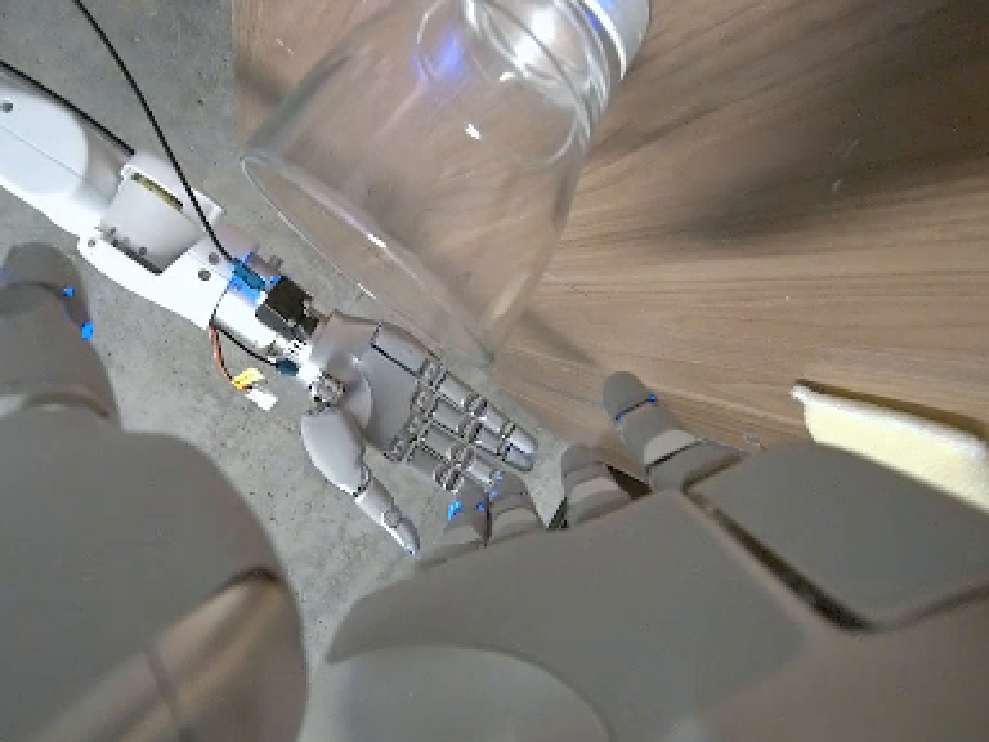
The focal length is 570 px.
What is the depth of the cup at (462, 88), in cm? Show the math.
True size ≈ 7.1 cm
Edge pixels: (363, 24), (583, 167)
Size in pixels = √((583 − 363)² + (167 − 24)²) = 262 px
Distance from the camera = focal length × true size ÷ size in pixels = 570 × 7.1 ÷ 262 = 15.4 cm
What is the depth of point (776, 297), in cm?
25.1
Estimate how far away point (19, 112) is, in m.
0.368
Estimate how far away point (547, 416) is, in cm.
92.2
